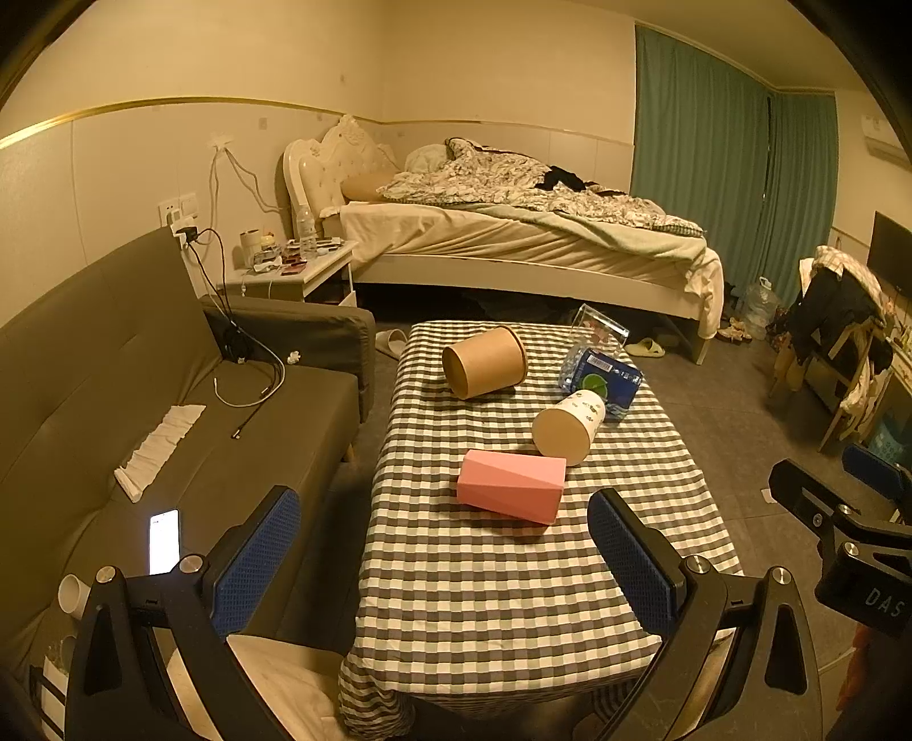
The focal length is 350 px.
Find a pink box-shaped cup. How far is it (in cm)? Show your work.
Pixel: (524, 487)
Edge pixels: (503, 513), (517, 454)
Size in the image = sqrt((517 - 503)^2 + (513 - 454)^2) = 61 px
Real size: about 5.6 cm
Depth = focal length * real size / size in the image = 350 * 5.6 / 61 = 32.1 cm
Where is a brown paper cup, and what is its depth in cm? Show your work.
Pixel: (489, 361)
Edge pixels: (446, 377), (524, 349)
Size in the image = sqrt((524 - 446)^2 + (377 - 349)^2) = 83 px
Real size: about 11.0 cm
Depth = focal length * real size / size in the image = 350 * 11.0 / 83 = 46.4 cm
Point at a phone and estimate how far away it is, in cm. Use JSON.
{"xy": [163, 526], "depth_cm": 45.8}
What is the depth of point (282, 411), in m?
0.744
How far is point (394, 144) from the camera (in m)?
2.370
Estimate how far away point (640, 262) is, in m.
1.301
